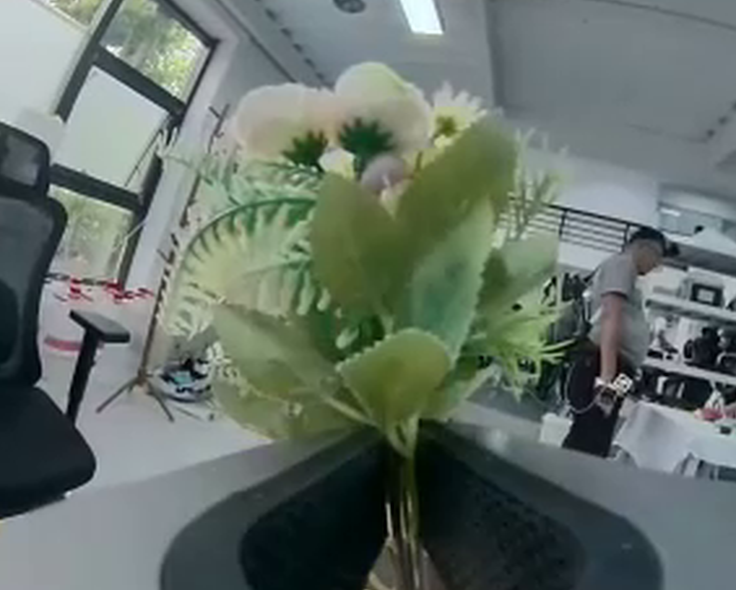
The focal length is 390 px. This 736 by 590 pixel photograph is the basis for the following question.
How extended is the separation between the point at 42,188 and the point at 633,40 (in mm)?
3080

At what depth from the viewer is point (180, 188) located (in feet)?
9.035

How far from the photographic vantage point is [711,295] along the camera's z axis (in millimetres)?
2231

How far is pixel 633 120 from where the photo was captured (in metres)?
2.676

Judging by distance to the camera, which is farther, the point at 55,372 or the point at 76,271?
the point at 76,271

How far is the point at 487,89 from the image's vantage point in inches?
107.15

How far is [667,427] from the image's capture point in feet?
5.319

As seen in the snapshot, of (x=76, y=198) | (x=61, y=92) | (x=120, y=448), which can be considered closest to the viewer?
(x=120, y=448)

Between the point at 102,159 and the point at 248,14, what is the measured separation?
1593 mm

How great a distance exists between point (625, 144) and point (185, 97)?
12.601 ft

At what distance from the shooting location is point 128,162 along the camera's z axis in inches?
105.51

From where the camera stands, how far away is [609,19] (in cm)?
174.5

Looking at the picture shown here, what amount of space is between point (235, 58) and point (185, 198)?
4.096 feet

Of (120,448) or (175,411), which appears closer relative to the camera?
(120,448)

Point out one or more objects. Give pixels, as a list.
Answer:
- leafy heads (375, 237)

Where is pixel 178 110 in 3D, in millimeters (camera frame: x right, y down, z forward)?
(-1573, -1457, 2821)

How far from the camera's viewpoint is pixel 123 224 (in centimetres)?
282.1

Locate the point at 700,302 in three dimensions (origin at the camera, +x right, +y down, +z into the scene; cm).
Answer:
(235.2, 12.6, 225.5)
